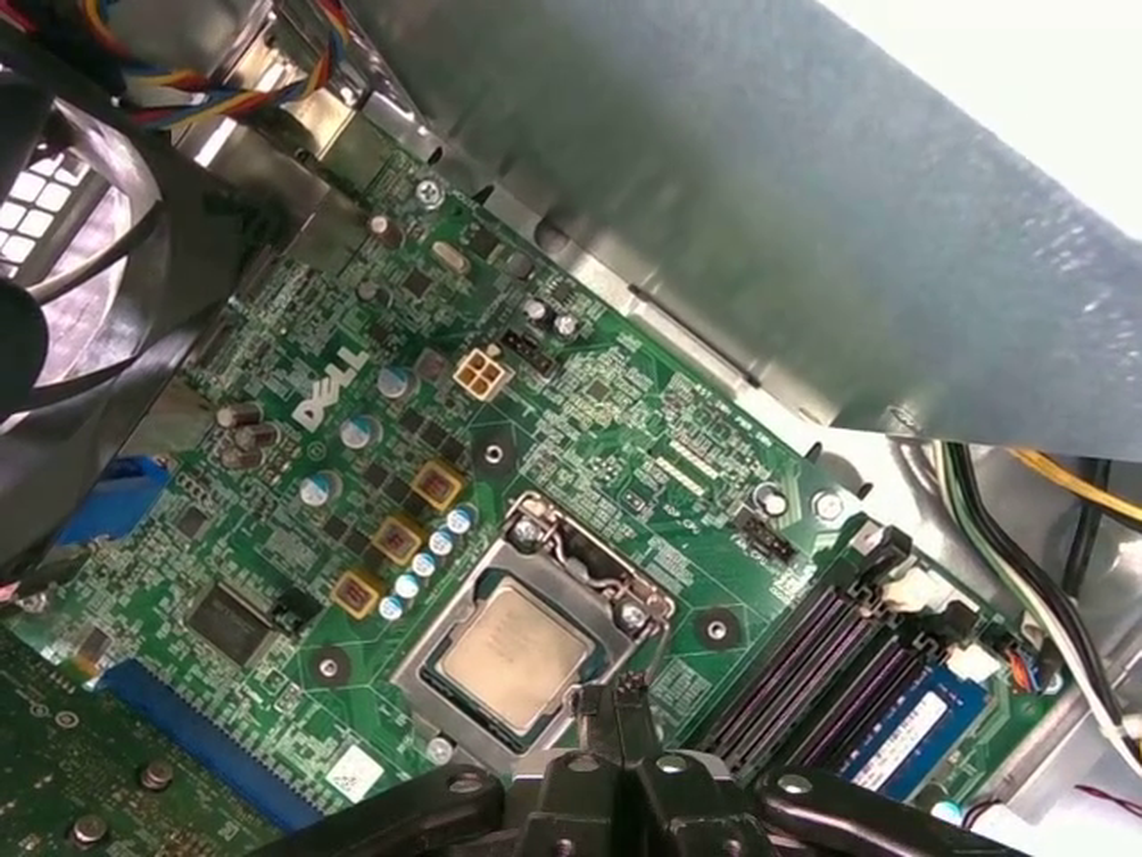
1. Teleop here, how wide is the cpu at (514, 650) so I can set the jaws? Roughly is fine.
Approx. 3 cm
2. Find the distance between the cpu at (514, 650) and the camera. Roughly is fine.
Approx. 18 cm
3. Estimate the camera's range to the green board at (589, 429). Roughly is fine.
Approx. 19 cm
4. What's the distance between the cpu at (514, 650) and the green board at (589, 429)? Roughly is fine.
Approx. 6 cm
